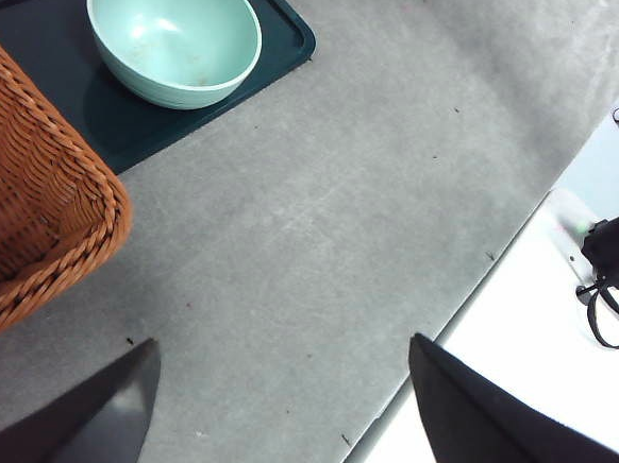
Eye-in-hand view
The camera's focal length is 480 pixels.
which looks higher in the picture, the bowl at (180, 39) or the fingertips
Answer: the bowl at (180, 39)
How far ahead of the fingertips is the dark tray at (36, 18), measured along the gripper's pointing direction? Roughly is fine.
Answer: 29 centimeters
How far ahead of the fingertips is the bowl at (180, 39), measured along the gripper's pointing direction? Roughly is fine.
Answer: 32 centimeters
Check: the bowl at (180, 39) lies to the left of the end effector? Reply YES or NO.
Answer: YES
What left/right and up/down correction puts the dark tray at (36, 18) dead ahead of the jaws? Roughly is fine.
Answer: left: 19 centimeters / up: 10 centimeters
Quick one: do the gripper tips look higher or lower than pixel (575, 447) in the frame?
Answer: higher
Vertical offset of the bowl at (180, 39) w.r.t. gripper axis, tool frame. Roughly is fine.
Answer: up: 8 centimeters
